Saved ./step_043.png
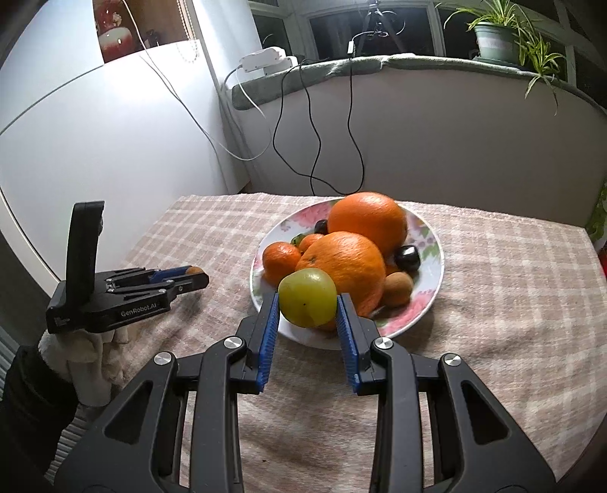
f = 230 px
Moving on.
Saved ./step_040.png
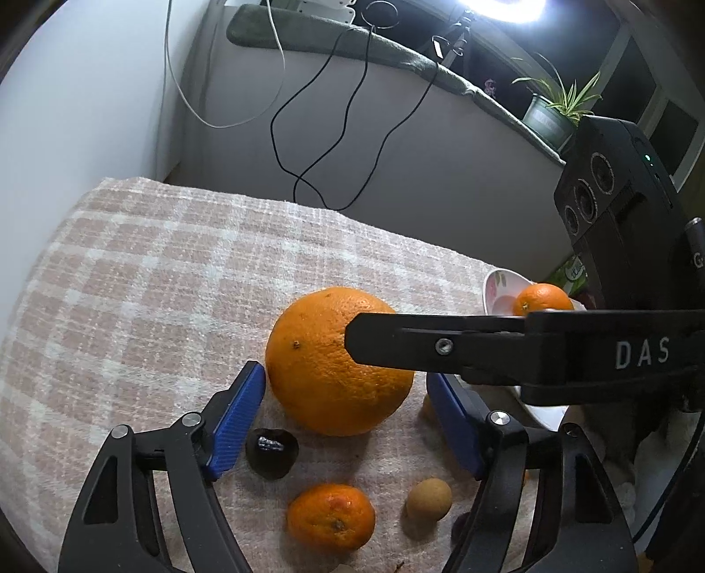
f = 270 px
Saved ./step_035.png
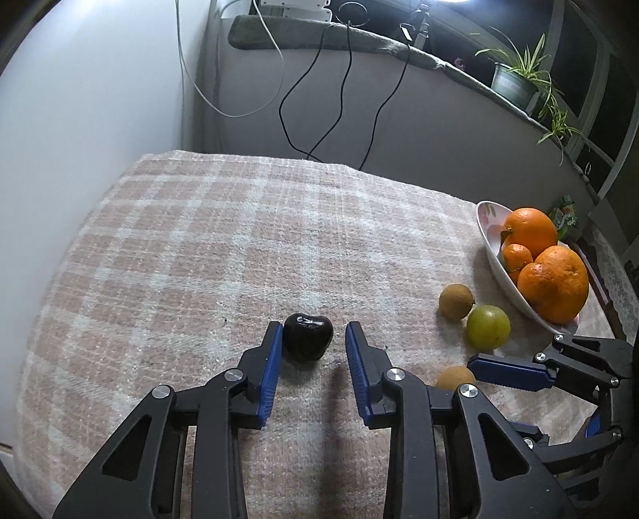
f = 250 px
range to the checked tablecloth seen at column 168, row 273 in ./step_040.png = 0.15 m
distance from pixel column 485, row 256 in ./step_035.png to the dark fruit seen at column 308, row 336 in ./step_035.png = 0.21 m
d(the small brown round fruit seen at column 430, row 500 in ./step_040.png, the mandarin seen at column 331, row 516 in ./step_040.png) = 0.06 m
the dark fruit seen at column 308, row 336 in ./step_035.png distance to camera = 0.11 m
